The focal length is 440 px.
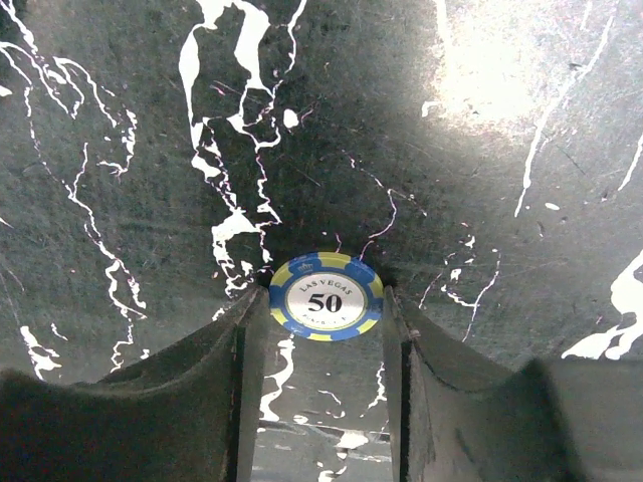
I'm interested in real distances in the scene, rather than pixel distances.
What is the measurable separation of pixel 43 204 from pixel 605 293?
18.3cm

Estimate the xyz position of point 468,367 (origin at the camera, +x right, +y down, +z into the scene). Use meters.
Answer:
(0.026, 0.022, 0.076)

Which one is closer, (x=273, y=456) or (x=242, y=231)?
(x=242, y=231)

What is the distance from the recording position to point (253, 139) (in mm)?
118

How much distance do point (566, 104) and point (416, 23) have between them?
4.4 cm

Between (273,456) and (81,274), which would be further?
(273,456)

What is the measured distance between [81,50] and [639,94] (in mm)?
137

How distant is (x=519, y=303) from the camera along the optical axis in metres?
0.148

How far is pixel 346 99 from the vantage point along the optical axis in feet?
0.360

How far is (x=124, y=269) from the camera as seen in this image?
0.489 feet

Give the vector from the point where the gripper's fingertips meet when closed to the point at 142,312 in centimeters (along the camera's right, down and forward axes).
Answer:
(-6.7, 0.7, 1.2)

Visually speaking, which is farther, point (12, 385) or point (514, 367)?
point (514, 367)

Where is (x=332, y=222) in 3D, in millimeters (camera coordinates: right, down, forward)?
(3, -6, 133)

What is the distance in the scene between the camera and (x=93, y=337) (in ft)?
0.563

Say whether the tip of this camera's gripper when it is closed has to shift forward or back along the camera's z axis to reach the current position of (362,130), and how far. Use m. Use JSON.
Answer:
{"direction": "back", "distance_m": 0.035}

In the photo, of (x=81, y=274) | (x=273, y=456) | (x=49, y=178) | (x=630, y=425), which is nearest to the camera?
(x=630, y=425)

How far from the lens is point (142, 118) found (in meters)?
0.116

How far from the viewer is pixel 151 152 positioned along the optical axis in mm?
122

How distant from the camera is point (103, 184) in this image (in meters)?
0.129

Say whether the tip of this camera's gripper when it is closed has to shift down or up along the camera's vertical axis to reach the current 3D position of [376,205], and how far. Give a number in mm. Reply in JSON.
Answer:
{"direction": "up", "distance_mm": 30}

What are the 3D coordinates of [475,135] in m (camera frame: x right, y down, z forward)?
(0.041, -0.028, 0.113)

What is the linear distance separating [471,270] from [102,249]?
4.72 inches

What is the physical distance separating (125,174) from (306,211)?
5.2 centimetres

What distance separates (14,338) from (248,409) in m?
0.124

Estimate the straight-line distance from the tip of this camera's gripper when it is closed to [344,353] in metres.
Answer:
0.033

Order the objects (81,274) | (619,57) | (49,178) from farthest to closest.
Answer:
(81,274) > (49,178) > (619,57)

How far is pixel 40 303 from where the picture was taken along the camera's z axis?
162 mm
